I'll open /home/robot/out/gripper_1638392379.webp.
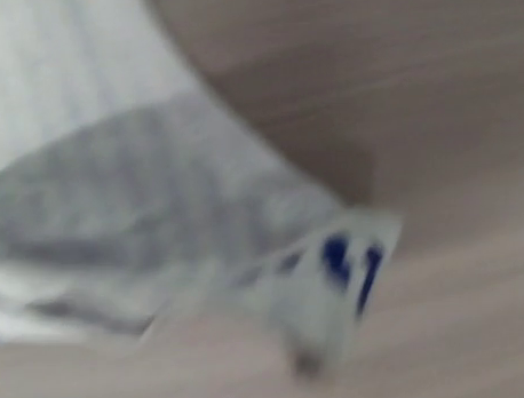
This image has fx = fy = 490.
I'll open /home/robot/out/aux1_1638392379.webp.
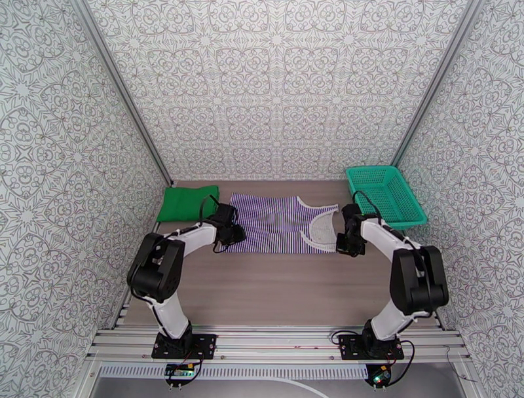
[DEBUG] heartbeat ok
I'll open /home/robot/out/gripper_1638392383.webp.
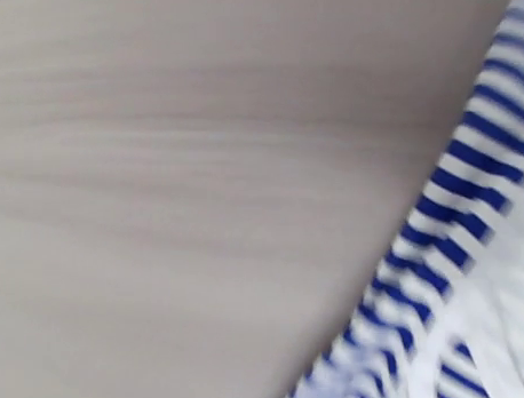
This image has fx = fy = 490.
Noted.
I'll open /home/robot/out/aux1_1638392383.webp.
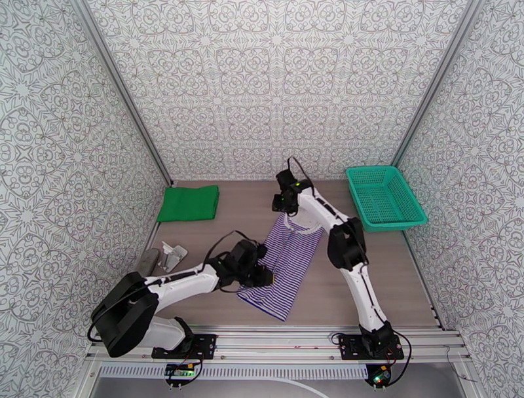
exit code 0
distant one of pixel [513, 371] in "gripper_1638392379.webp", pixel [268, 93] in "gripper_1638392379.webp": pixel [513, 371] in "gripper_1638392379.webp"
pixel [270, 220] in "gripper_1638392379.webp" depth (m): 0.114
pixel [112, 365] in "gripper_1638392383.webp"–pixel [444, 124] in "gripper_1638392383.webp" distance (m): 0.155
